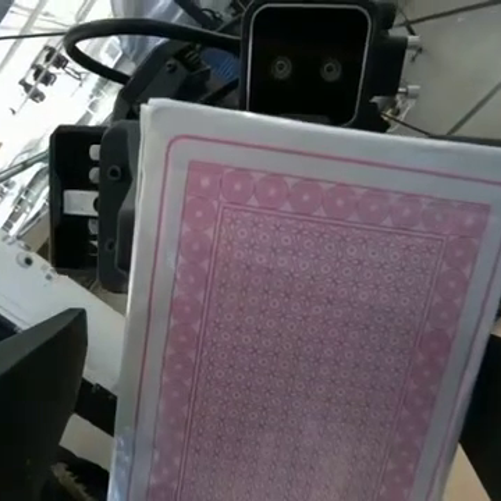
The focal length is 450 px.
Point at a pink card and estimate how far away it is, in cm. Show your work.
Pixel: (311, 301)
Edge pixels: (131, 311), (472, 348)
Size in the image = √((472 − 131)² + (348 − 311)²) = 343 px
Physical size ≈ 6.3 cm
Depth = focal length × physical size ÷ size in the image = 450 × 6.3 ÷ 343 = 8.3 cm
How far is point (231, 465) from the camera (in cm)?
9.1
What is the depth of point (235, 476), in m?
0.091
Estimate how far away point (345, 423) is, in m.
0.088
